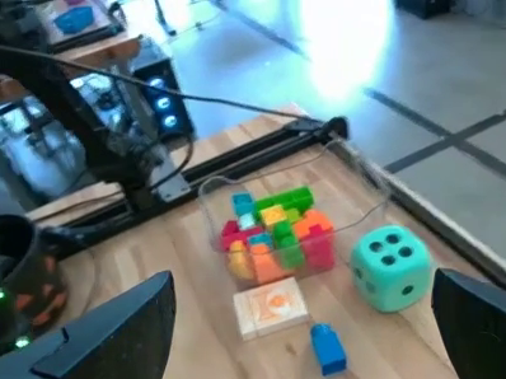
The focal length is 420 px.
Splitting the image down the middle and listing items per half, on which half's list, left or right, does the light-blue block located at (392, 262) appear? -> right
If you were aiming the camera, would you swing it right or left to put the blue block located at (329, 351) dead centre? -> right
